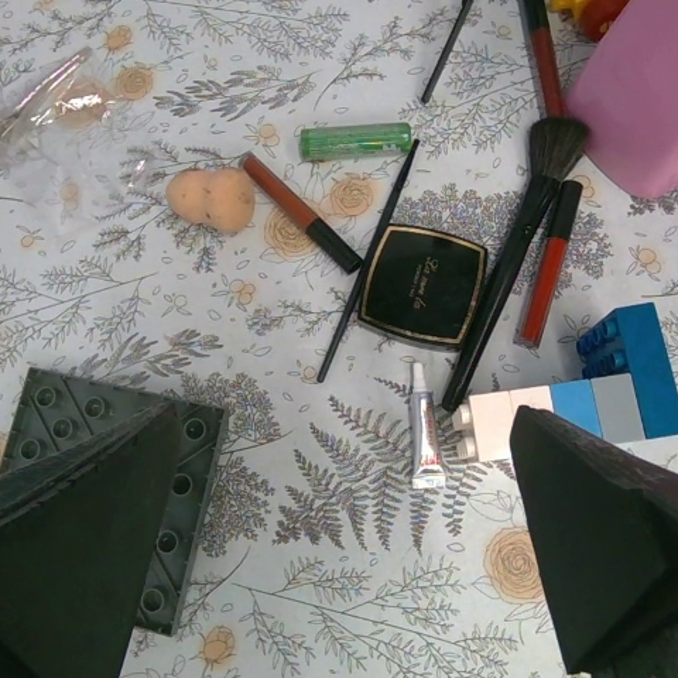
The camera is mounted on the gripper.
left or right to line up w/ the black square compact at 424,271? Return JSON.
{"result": "right"}
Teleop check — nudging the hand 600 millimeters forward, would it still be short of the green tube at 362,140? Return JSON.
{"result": false}
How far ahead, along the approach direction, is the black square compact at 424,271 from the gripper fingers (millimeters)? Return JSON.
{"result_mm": 175}
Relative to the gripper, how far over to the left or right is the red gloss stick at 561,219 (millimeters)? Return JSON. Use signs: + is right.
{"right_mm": 126}
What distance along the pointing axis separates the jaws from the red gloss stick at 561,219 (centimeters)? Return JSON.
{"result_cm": 20.4}
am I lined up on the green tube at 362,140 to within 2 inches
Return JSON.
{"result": false}
